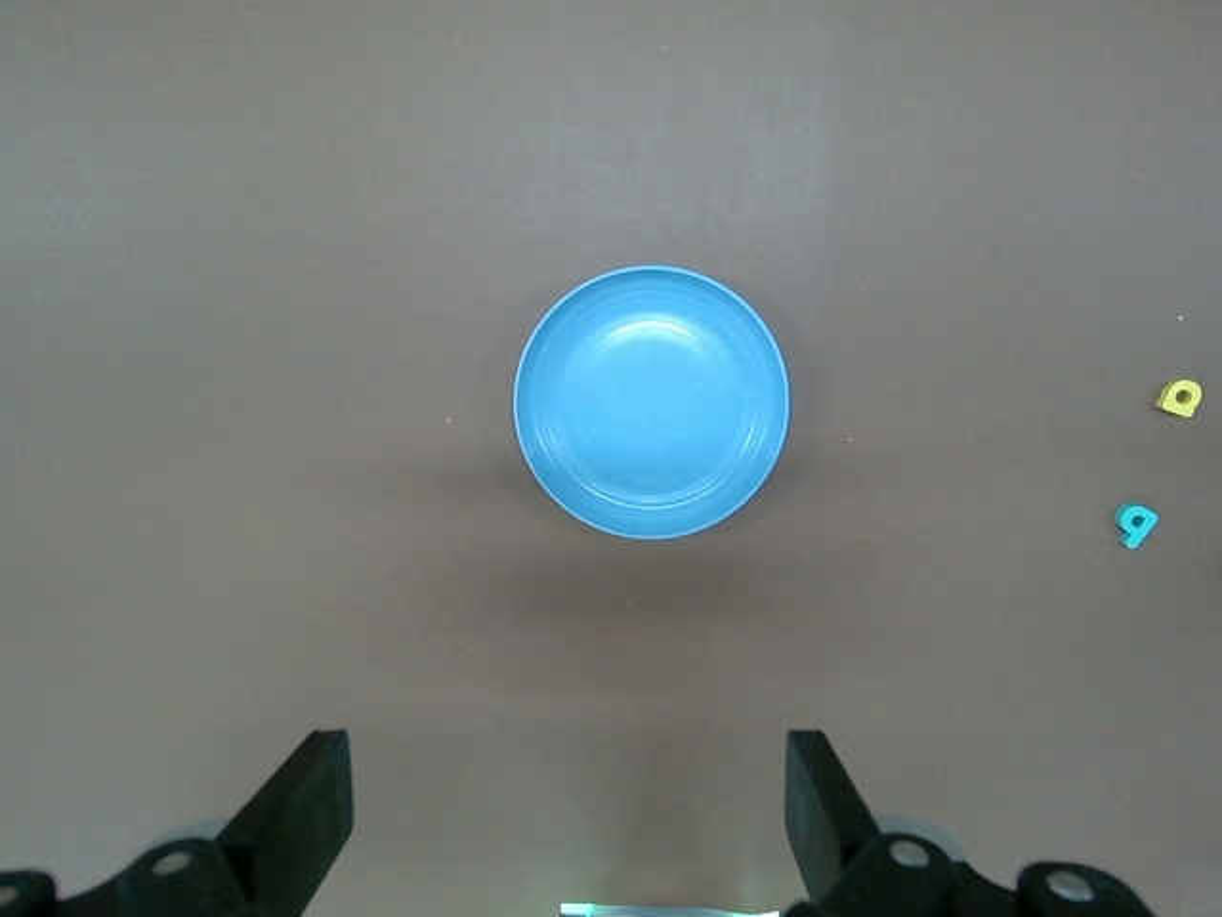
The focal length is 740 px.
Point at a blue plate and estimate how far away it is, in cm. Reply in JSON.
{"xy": [652, 390], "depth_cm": 54.4}
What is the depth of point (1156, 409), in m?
0.542
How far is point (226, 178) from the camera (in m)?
0.528
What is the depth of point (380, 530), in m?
0.583
